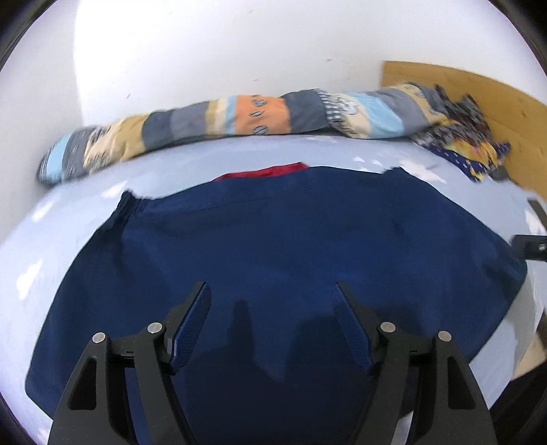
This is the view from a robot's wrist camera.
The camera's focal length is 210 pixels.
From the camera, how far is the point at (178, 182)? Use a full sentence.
From the viewpoint of this photo, the point at (178, 182) is 39.2 cm away.
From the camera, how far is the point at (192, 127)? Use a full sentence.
From the viewpoint of this photo, the point at (192, 127) is 57.7 cm away.
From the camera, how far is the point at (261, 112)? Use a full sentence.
From the viewpoint of this photo, the point at (261, 112) is 59.2 cm away.
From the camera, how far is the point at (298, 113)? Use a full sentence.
From the viewpoint of this photo, the point at (298, 113) is 58.9 cm away.
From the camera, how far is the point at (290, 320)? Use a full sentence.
From the viewpoint of this photo, the point at (290, 320) is 14.6 cm away.
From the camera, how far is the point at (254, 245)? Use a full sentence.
From the viewpoint of this photo, the point at (254, 245) is 20.6 cm away.
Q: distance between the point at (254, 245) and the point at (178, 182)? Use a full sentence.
The straight-line distance between the point at (254, 245) and the point at (178, 182) is 27.6 cm.
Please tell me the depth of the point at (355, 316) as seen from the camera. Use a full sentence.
Measured from the camera, the point at (355, 316) is 8.0 cm away.
